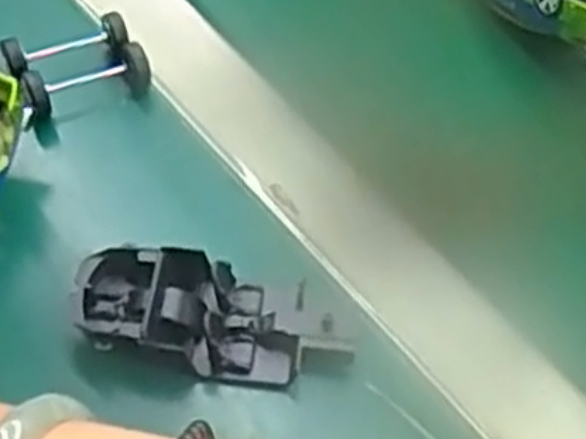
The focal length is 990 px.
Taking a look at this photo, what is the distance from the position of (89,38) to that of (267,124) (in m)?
0.091

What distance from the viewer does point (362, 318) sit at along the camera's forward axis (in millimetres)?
365

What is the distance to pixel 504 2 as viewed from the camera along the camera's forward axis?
1.531 feet

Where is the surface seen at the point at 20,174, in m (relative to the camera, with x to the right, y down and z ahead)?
(-0.115, -0.019, 0.423)

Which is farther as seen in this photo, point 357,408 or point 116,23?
point 116,23

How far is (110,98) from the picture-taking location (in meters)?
0.440

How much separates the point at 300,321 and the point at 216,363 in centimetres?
3.4

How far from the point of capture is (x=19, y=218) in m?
0.407

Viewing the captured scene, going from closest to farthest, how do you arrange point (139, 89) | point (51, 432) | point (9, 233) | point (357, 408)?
point (51, 432), point (357, 408), point (9, 233), point (139, 89)

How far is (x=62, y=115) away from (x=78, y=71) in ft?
0.070

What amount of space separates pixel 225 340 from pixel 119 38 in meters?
0.156

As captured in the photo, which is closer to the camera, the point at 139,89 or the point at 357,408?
the point at 357,408

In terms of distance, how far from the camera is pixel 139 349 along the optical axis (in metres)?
0.351

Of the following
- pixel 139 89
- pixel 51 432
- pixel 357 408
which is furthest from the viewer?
pixel 139 89

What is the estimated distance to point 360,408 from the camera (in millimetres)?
360

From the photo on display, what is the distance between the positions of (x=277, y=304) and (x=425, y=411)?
0.222ft

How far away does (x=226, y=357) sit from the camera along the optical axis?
1.179 feet

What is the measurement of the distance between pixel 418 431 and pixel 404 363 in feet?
0.082

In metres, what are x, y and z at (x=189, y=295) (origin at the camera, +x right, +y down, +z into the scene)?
(-0.038, 0.028, 0.368)

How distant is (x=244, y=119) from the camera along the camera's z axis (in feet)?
1.557

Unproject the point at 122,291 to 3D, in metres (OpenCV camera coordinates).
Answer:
(-0.063, 0.027, 0.370)

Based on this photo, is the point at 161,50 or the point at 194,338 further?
the point at 161,50

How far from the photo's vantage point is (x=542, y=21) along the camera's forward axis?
45.3cm
